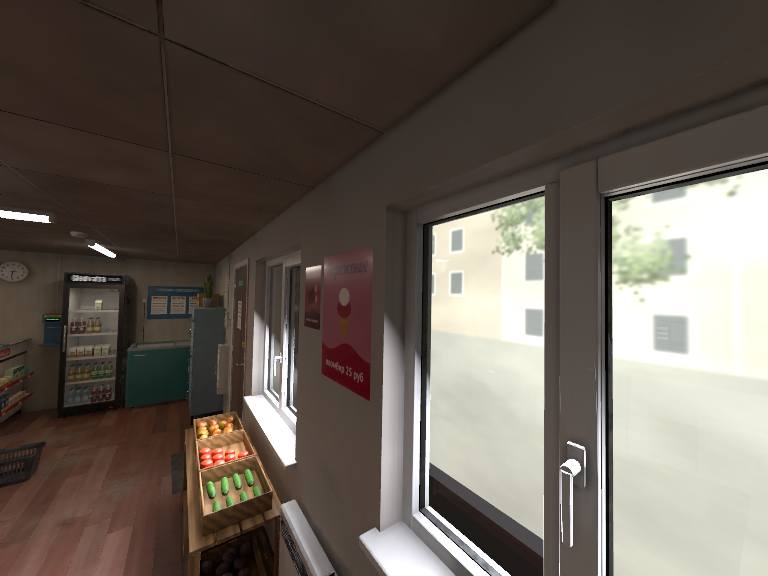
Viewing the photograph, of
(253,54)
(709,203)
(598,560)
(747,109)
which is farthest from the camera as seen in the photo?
(709,203)

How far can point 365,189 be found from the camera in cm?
101.7

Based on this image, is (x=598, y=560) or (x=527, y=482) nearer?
(x=598, y=560)

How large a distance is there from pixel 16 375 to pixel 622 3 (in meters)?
5.999

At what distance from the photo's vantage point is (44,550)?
73.46 inches

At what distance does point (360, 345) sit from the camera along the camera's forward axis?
1006 millimetres

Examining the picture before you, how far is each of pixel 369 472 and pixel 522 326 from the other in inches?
72.78

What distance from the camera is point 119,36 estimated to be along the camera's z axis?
0.590 meters

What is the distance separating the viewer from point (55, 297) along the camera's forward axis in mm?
4132

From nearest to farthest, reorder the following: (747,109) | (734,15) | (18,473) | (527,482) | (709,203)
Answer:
(734,15) < (747,109) < (709,203) < (527,482) < (18,473)

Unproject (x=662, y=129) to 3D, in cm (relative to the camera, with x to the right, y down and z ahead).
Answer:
(44.0, -25.1, 44.9)

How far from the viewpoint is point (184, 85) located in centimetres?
72.6

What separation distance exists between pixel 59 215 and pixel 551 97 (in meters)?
3.011

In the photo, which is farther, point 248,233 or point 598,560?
point 248,233

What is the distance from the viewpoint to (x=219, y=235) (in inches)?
102.62

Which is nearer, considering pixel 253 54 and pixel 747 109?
pixel 747 109

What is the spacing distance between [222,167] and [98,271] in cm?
492.6

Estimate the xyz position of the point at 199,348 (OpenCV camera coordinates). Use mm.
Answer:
(-2415, 792, 3721)

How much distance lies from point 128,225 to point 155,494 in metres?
2.253

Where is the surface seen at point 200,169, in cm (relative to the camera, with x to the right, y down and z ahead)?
(-78.7, -50.8, 121.9)

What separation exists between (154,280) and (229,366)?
2.560 m

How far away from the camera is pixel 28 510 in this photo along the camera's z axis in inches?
86.67

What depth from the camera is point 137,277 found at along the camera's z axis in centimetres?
466.2
